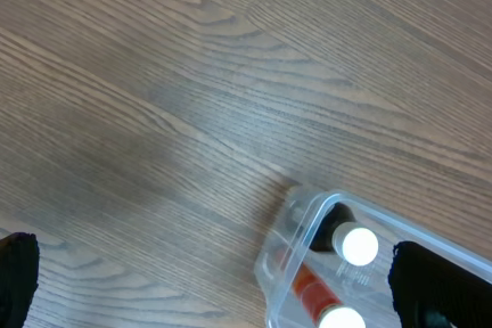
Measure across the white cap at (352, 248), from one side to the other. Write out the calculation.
Actual size ≈ 2.9 cm
Opposite edges: (346, 261), (363, 227)
Size in the image = sqrt((363 - 346)^2 + (261 - 227)^2) = 38 px
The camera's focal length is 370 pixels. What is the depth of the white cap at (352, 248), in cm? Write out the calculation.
Depth = focal length * actual size / size in the image = 370 * 2.9 / 38 = 28.2 cm
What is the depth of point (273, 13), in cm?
39.0
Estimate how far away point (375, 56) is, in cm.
40.7
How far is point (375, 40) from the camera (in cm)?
40.6
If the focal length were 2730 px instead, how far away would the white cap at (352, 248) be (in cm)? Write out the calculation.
Depth = focal length * actual size / size in the image = 2730 * 2.9 / 38 = 208.3 cm
